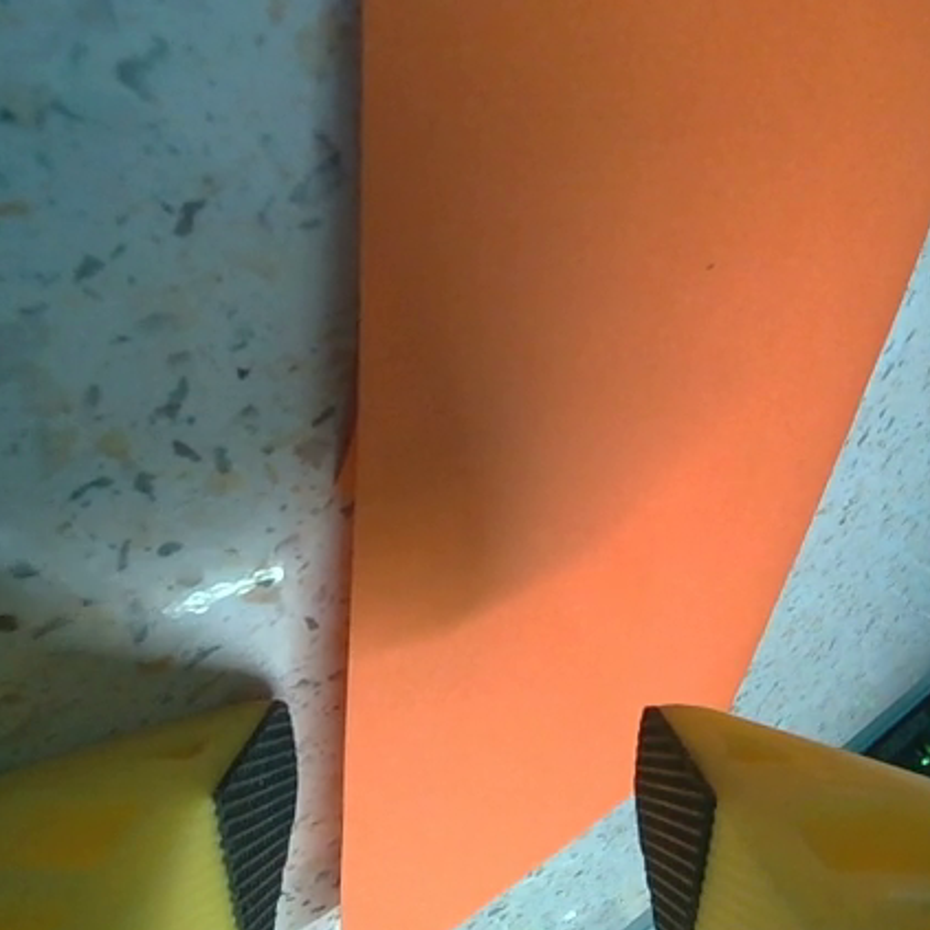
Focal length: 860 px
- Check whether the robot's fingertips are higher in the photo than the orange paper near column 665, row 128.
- No.
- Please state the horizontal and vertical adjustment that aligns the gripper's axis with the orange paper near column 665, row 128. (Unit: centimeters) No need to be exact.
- Move the gripper 2 centimeters right and 6 centimeters up.
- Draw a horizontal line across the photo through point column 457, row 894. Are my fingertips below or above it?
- In the photo, the fingertips are above point column 457, row 894.
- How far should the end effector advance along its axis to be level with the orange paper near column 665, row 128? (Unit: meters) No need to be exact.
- About 0.02 meters, forward only.
